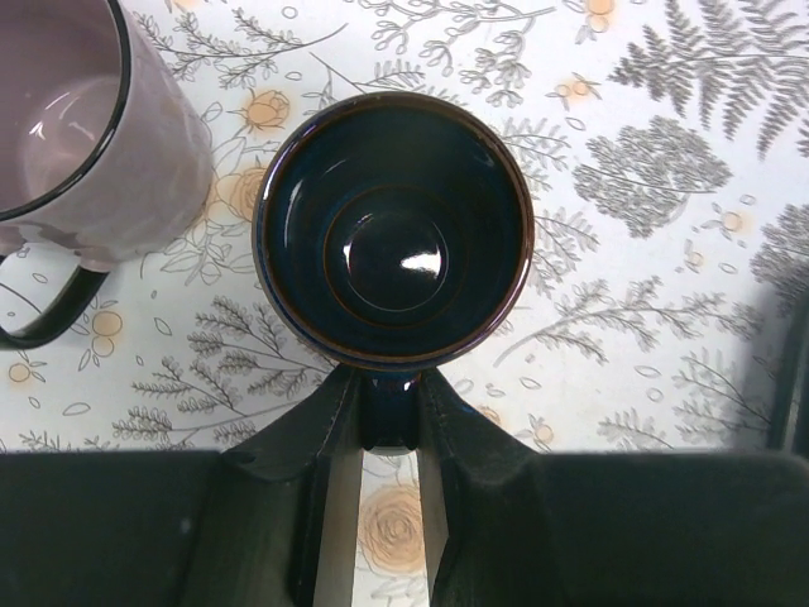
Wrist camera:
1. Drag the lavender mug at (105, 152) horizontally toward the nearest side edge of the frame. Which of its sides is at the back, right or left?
right
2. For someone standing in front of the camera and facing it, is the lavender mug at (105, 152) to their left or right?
right
